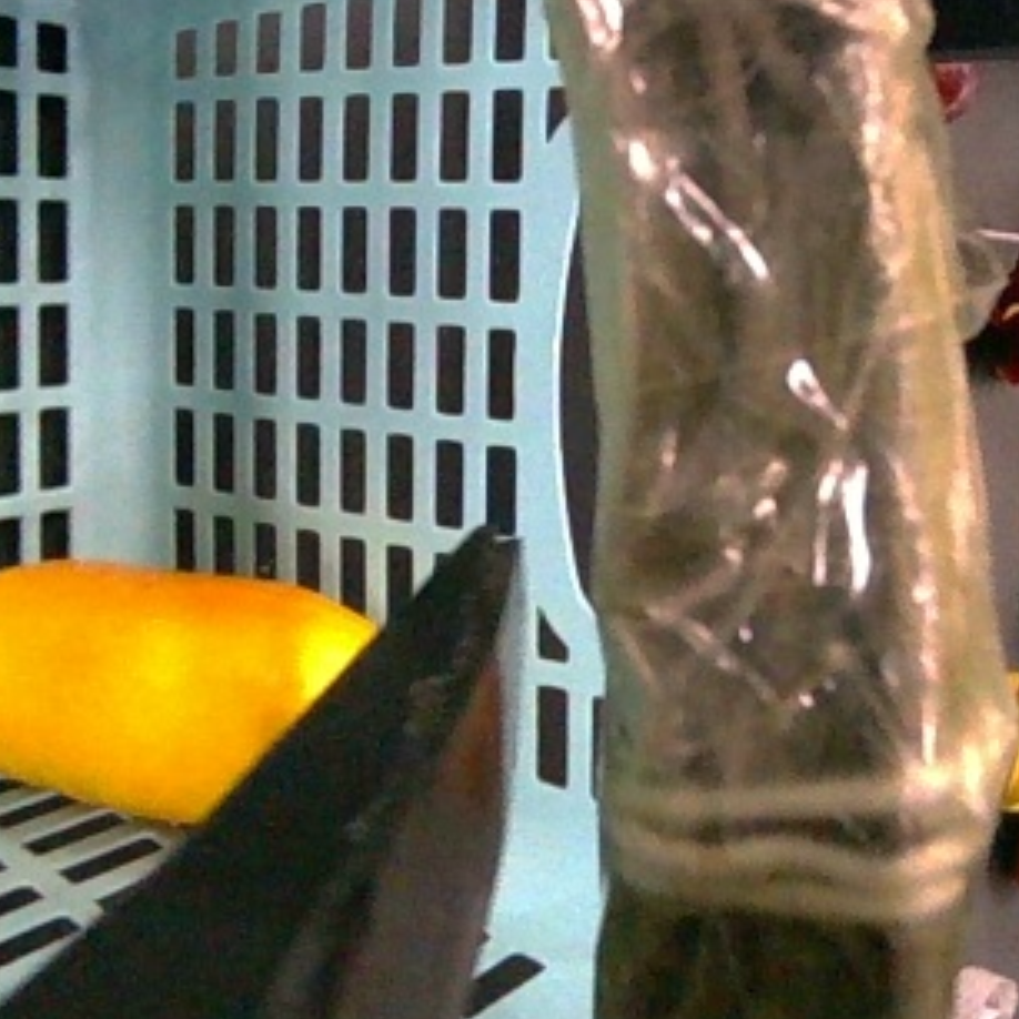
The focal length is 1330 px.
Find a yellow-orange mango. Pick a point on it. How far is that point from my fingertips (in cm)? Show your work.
Where the fingertips would meet: at (761, 611), depth ≈ 10.2 cm
Yellow-orange mango: at (131, 680), depth ≈ 30.0 cm
Forward = object depth − fingertip depth = 30.0 − 10.2 = 19.8 cm
Right of the fingertips ≈ -12.5 cm
Down from the fingertips ≈ 5.8 cm
Total distance = √(forward² + right² + down²) = √(19.8² + (-12.5)² + 5.8²) = 24.1 cm
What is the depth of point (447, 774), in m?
0.075
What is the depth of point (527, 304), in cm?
30.8
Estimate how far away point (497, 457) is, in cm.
31.8
